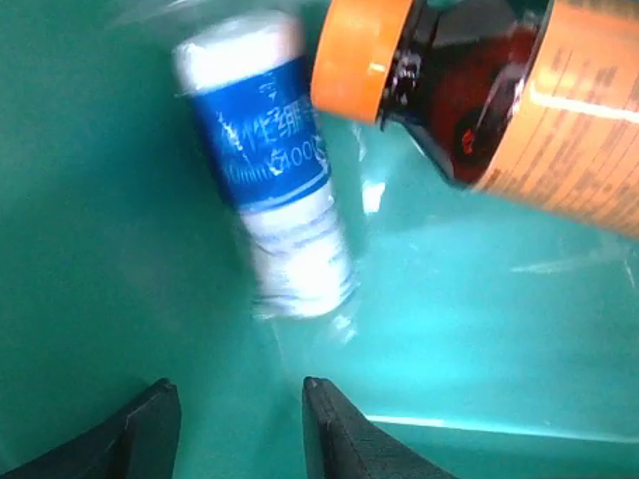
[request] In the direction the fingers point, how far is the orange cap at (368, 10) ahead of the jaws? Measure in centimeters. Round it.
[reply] 4
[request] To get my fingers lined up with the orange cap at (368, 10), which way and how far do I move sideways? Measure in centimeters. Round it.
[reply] 3 right
